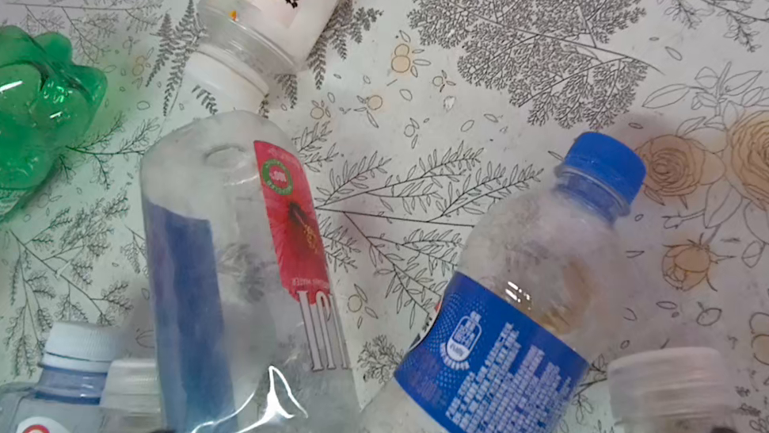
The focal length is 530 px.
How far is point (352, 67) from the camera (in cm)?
29.6
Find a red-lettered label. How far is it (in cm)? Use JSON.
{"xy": [283, 179], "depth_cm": 22.8}
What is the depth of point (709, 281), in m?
0.211
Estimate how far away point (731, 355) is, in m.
0.202
